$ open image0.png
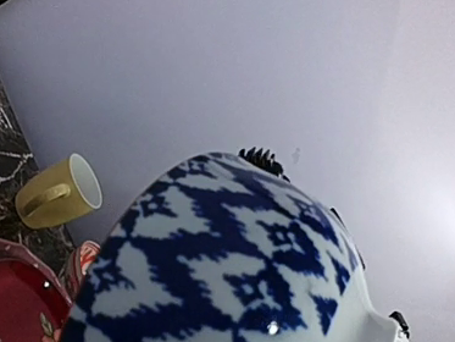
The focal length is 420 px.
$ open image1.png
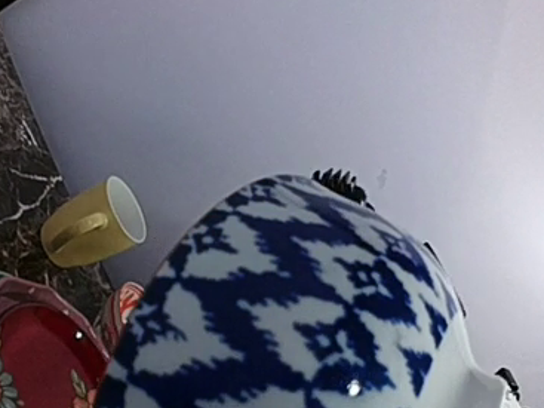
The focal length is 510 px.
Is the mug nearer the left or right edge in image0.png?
left
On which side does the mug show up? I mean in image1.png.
left
